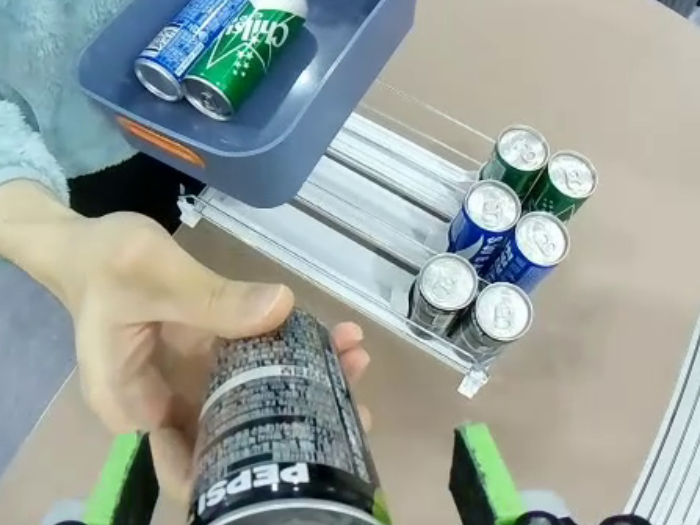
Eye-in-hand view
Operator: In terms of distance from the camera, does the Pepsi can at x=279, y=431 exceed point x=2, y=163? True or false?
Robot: false
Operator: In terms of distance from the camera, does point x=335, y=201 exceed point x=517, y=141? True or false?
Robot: true
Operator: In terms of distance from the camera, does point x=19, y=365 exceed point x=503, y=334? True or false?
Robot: true
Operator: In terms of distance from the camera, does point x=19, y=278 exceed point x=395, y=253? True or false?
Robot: true
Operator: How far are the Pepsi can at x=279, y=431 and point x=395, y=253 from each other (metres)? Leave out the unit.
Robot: 0.482
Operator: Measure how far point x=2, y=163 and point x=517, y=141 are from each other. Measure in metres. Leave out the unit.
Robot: 0.439
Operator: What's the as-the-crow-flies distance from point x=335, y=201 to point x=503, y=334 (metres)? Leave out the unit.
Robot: 0.261
